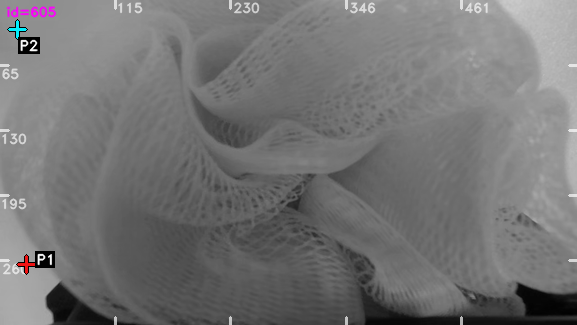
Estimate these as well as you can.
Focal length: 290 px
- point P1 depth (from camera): 21 cm
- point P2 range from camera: 12 cm
